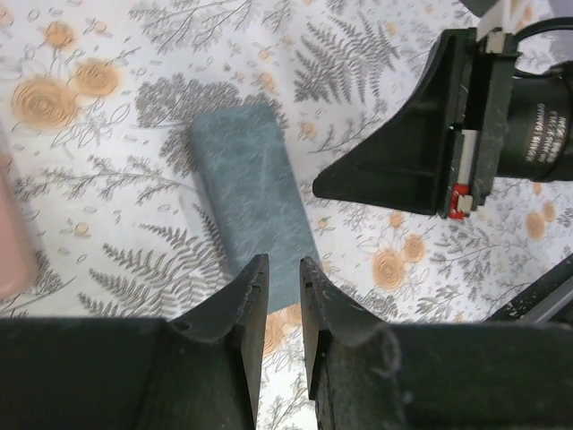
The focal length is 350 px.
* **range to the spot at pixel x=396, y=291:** 0.357 metres.
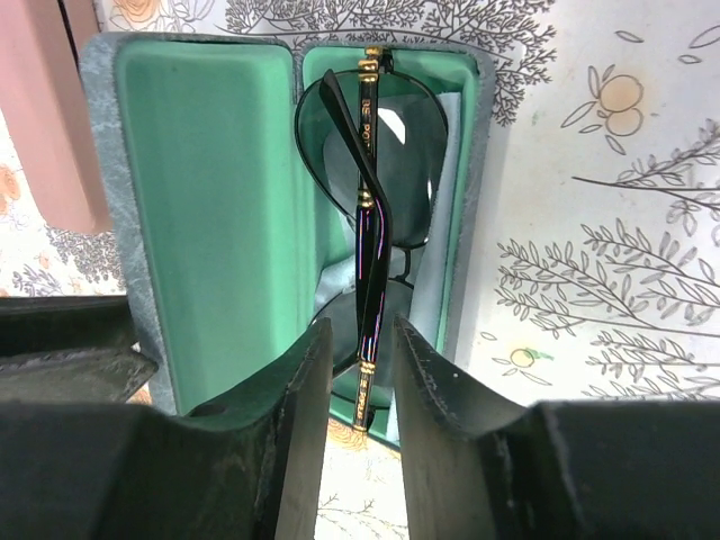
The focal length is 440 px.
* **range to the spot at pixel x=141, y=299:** 0.133 metres.
